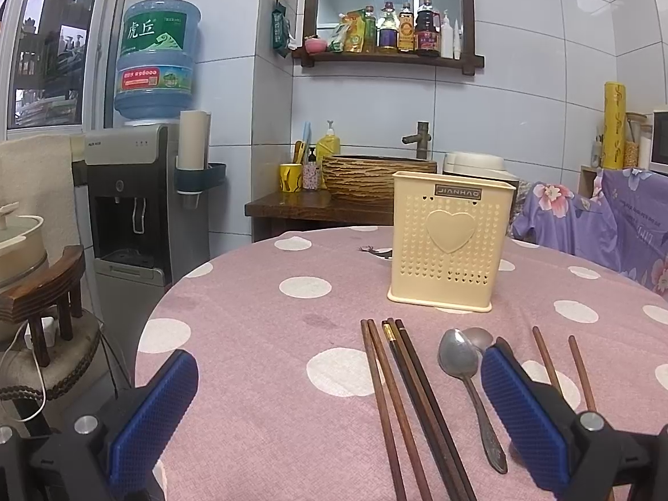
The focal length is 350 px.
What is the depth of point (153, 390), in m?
0.08
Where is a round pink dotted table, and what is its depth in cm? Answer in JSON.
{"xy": [281, 449], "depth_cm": 20.4}
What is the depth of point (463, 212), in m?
0.38
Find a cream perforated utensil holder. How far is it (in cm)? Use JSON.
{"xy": [447, 243], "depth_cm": 39.4}
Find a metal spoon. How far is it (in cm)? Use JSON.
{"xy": [470, 395], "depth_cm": 25.8}
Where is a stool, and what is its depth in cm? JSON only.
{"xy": [62, 367], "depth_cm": 39.7}
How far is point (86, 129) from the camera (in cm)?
89.8
